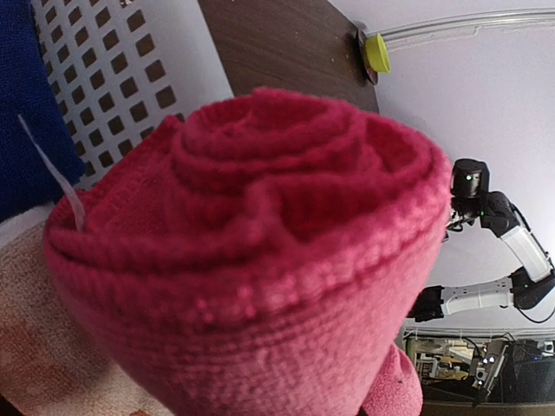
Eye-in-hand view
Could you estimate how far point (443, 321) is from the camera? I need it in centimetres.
Looks like 89.1 cm.
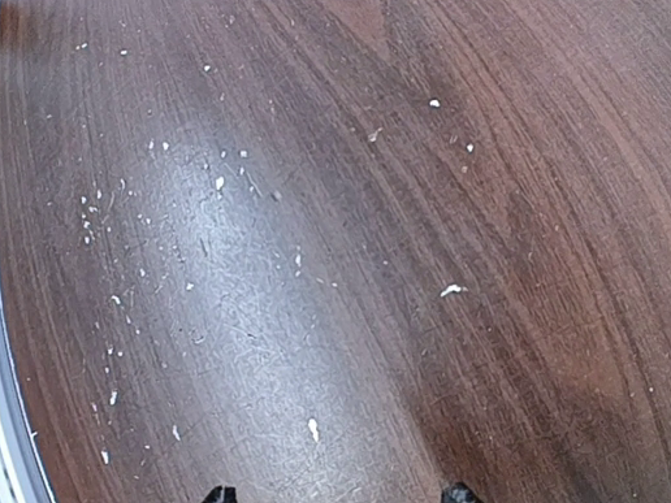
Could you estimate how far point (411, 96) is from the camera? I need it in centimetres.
Looks like 15.4 cm.
